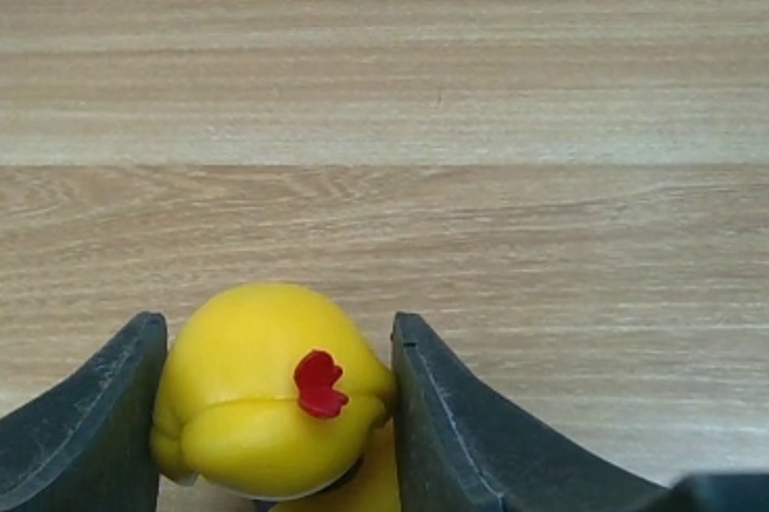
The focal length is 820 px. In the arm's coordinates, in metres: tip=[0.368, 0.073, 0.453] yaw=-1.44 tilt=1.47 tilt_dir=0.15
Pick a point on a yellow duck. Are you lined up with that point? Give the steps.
Yellow duck: pixel (274, 400)
Spot straight below the gripper: (281, 336)
Gap right in the picture ≈ 0.004 m
Gap up in the picture ≈ -0.021 m
Picture right, in the arm's axes = (cos(yaw), sin(yaw)) = (cos(-1.44), sin(-1.44)) = (0.130, -0.991)
Picture up, in the arm's axes = (-sin(yaw), cos(yaw)) = (0.991, 0.130)
Move = gap right × picture right + gap up × picture up = 0.004 × (0.130, -0.991) + (-0.021) × (0.991, 0.130) = (-0.020, -0.007) m
Target = tip + move = (0.368, 0.073) + (-0.020, -0.007) = (0.348, 0.066) m
Distance to move = √((-0.020)² + (-0.007)²) = 0.021 m
Lined up (within 0.02 m)? 0.021 ≥ 0.02, so no
